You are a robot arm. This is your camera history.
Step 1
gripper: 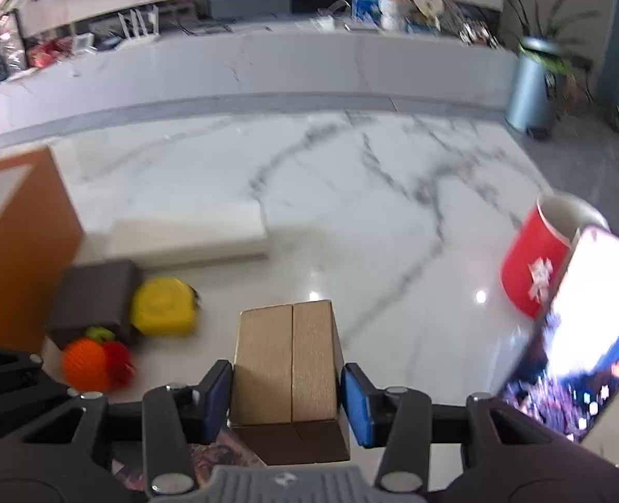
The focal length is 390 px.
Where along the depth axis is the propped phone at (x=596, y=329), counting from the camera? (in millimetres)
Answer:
Maybe 169 mm.
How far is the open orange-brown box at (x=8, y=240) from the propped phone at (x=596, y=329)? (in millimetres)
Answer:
Close to 411 mm.
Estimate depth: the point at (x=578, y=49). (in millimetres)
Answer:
Depth: 1559 mm.
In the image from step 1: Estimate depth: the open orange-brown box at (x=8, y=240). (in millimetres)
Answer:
It's roughly 245 mm from the lens.
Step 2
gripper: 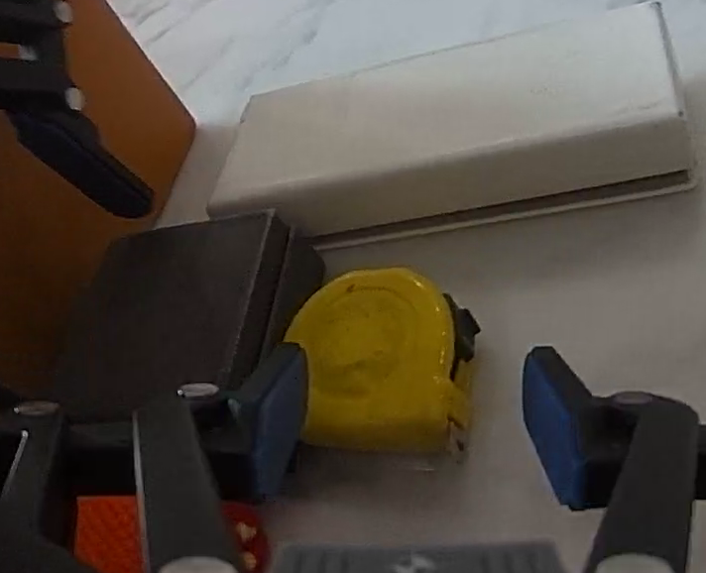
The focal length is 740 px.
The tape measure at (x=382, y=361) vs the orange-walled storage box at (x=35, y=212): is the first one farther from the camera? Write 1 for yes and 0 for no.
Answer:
0
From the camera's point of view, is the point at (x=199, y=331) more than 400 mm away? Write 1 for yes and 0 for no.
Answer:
0
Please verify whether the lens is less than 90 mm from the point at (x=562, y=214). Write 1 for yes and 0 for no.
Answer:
0
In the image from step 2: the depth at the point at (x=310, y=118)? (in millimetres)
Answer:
About 248 mm from the camera.
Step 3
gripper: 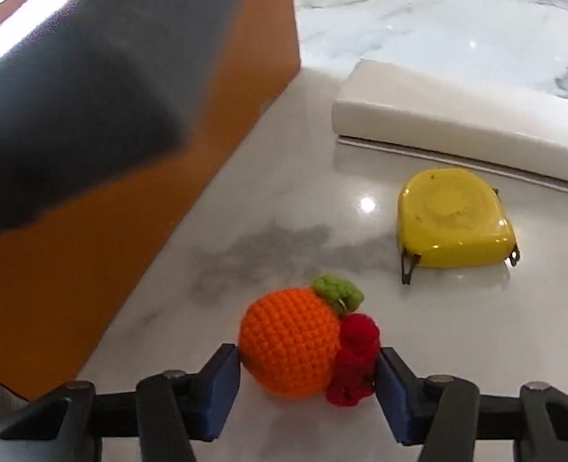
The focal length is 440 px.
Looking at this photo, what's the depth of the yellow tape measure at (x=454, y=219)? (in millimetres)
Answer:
About 192 mm.
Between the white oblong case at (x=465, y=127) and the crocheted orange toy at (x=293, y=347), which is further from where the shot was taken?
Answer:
The white oblong case is further away.
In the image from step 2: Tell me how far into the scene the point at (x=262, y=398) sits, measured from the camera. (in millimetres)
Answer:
Approximately 110 mm.
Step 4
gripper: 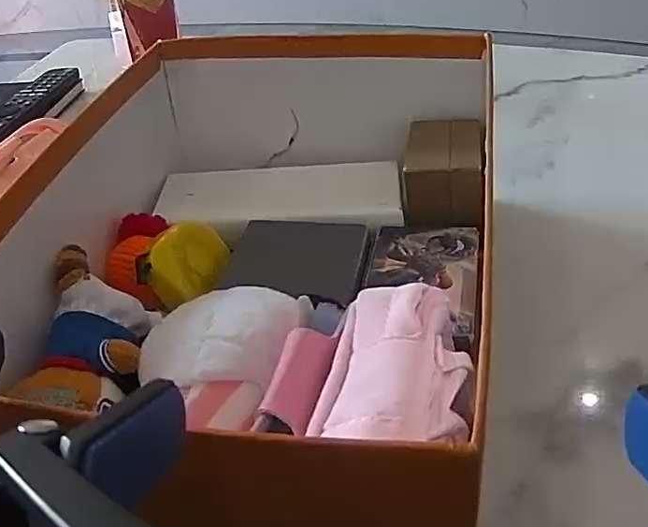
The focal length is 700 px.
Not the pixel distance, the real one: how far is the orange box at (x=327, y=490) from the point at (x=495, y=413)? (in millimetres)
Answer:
Estimated: 176 mm.
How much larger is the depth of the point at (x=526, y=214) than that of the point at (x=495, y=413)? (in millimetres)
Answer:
Just about 126 mm.
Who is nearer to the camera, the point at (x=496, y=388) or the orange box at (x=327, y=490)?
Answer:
the orange box at (x=327, y=490)
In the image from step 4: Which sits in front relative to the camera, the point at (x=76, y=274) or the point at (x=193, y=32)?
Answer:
It's the point at (x=76, y=274).
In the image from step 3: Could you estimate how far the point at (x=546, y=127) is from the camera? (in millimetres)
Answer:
It's roughly 212 mm from the lens.
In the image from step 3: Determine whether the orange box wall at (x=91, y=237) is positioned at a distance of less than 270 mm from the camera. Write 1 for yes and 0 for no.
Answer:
1
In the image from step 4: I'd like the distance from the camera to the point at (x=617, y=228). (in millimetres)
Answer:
The camera is 437 mm from the point at (x=617, y=228).
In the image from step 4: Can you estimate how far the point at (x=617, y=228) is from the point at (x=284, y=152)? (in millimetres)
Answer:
About 230 mm.
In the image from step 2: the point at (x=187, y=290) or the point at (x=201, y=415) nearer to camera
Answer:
The closer one is the point at (x=201, y=415).
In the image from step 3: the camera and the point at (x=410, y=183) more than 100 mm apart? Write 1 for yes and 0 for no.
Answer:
1
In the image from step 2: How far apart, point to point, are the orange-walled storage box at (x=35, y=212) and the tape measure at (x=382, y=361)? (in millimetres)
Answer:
Best guess: 141 mm.
